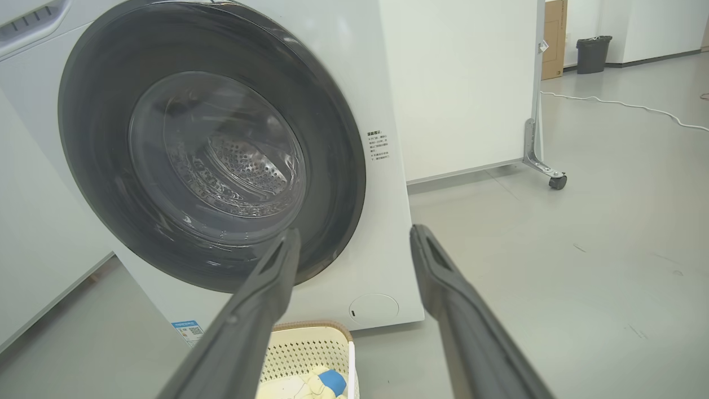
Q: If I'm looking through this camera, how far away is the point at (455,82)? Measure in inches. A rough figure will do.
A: Its depth is about 39in.
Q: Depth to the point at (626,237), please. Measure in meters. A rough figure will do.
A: Estimated at 0.72m.
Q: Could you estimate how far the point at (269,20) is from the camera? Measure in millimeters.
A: The depth is 324mm.
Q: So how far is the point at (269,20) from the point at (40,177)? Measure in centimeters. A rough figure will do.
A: 123cm or so.
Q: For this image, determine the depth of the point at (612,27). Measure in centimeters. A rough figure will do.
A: It's roughly 250cm from the lens.
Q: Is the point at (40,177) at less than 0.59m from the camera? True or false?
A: False.
